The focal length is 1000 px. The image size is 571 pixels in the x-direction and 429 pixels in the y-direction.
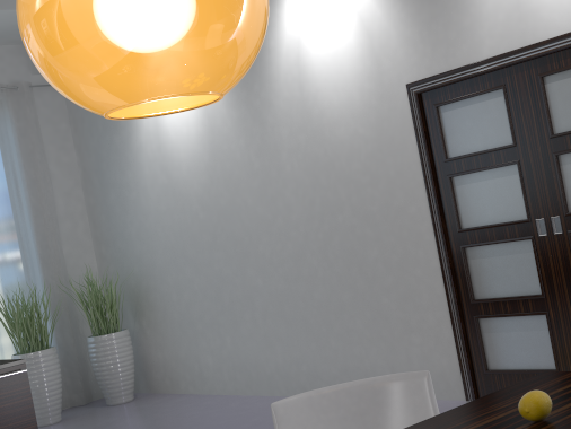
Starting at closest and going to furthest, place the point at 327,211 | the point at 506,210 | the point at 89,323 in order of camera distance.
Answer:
the point at 506,210 < the point at 327,211 < the point at 89,323

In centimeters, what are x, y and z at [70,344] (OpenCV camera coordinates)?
(-203, 123, 958)

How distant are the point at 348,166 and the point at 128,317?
359 cm

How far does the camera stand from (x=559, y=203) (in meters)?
5.61

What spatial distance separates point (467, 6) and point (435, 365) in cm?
232

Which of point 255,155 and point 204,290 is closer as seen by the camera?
point 255,155

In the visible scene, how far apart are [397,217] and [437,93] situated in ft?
2.93

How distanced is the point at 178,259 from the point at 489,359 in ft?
11.2

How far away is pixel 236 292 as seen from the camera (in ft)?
26.8

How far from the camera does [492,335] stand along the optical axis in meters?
6.15

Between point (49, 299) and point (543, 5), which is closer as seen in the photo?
point (543, 5)

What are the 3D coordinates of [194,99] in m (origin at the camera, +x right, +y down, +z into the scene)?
(-0.14, -0.18, 1.56)

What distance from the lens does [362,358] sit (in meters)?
7.08

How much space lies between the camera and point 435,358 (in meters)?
6.52

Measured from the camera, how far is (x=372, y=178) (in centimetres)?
674

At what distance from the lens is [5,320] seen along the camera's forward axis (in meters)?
9.24

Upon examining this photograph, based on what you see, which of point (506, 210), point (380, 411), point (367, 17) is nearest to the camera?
point (380, 411)

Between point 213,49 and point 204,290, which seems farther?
point 204,290

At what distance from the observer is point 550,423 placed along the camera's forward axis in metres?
2.19

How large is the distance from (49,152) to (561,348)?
5.79 m

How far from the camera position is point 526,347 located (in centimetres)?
596

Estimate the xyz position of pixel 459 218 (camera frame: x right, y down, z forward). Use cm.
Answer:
(109, 2, 623)

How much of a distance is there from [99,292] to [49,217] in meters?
0.93
